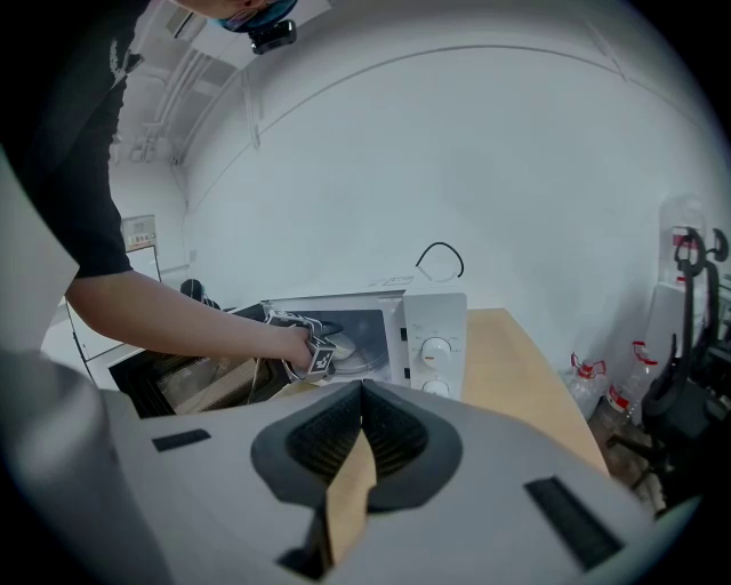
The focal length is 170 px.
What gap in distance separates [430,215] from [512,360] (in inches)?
22.83

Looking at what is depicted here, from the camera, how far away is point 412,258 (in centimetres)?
71.6

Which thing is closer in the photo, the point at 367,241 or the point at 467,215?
the point at 467,215

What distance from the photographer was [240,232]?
1086 millimetres

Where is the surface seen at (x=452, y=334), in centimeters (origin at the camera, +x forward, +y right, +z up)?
(19.2, 10.5, -5.1)

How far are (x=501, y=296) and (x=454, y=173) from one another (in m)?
0.539

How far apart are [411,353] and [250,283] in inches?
52.94

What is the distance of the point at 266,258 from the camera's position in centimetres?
103.9

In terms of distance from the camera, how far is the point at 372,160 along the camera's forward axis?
2.158 ft

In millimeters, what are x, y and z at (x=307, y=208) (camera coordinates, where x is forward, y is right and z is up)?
(835, -304, 440)

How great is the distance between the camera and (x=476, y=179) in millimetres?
536

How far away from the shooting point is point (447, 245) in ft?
2.076

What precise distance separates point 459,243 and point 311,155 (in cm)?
85.2

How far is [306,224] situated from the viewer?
86.2cm

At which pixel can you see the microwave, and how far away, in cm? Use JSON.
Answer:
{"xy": [434, 333], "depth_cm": 20.0}

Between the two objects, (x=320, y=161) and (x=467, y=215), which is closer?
(x=467, y=215)

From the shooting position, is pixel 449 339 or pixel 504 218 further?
pixel 504 218

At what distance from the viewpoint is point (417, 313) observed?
7.97 inches
